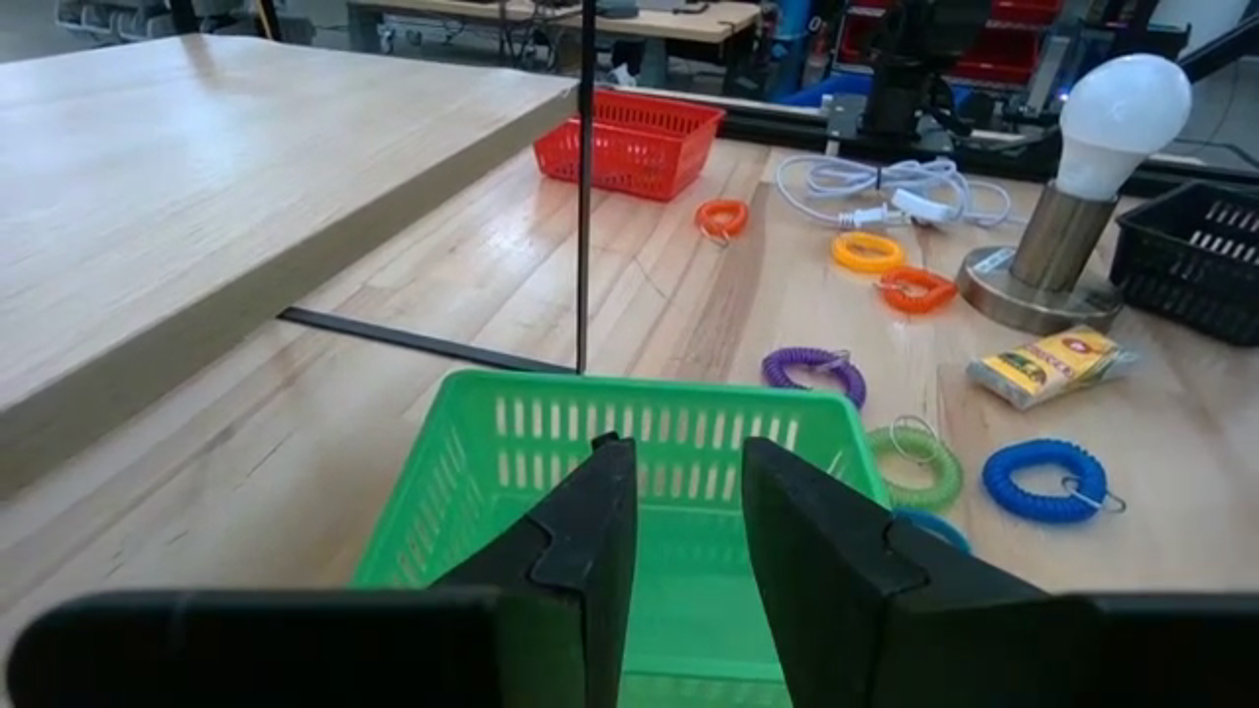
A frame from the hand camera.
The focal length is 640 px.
The green basket seen at (514,423) doesn't move. Which way, right or left, does the blue coil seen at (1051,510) need to travel in the image to reach it?
left
Toward the yellow printed packet: must the green basket seen at (514,423) shift left or right in the frame?
right
Is the blue coil too wide for a parallel gripper with a 3 centimetres stroke? Yes or no?
yes
